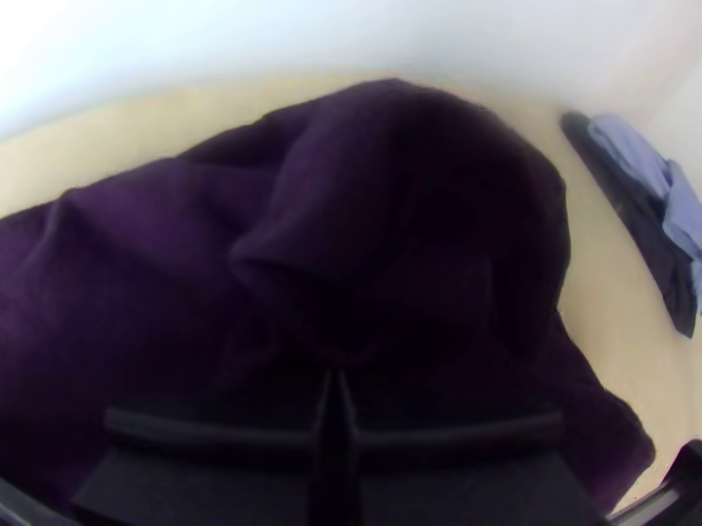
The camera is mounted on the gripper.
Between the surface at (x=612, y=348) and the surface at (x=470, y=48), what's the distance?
0.276 metres.
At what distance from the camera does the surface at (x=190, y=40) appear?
0.204 metres.
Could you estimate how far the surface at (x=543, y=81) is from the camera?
0.293 metres.
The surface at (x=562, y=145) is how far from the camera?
0.234 metres.
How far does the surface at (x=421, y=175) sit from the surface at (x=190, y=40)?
0.236 metres.
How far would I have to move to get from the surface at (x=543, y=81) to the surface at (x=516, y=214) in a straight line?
0.304 metres.
